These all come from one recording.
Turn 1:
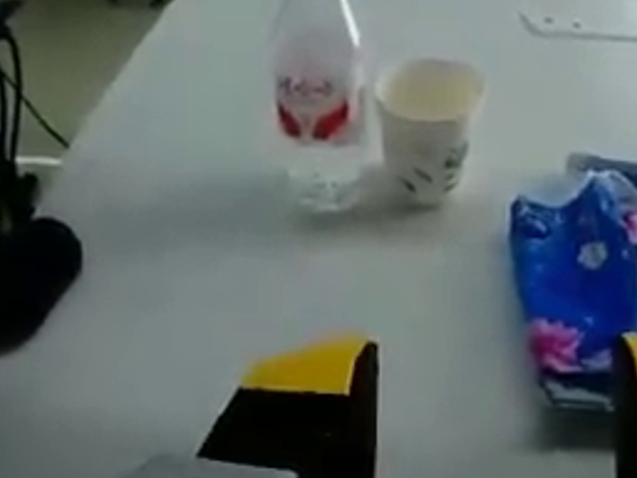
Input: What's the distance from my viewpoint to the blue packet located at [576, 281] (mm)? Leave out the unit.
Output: 268
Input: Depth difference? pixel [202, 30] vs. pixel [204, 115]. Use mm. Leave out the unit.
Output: 105
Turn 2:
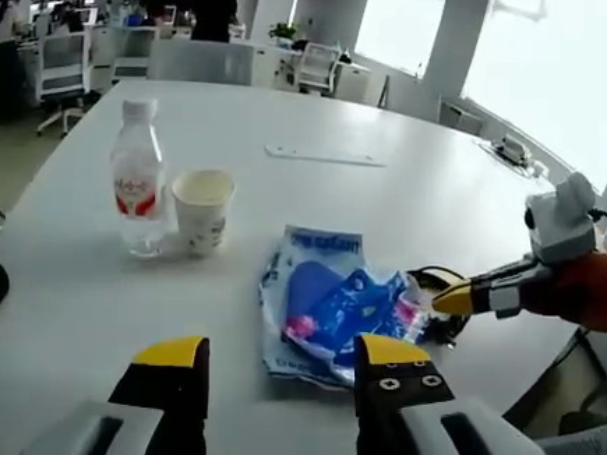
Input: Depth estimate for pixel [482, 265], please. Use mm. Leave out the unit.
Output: 450
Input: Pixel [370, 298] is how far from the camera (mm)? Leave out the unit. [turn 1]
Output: 300
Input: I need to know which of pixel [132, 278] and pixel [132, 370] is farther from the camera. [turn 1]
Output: pixel [132, 278]
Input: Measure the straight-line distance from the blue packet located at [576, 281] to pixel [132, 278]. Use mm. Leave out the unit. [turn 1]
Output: 266
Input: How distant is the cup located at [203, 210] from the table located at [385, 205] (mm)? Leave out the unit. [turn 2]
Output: 350
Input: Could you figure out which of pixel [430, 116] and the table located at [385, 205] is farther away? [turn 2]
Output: pixel [430, 116]
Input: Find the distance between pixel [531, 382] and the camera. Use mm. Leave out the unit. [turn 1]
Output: 252
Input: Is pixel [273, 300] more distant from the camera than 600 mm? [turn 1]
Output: no
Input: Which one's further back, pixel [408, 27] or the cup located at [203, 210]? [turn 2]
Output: pixel [408, 27]
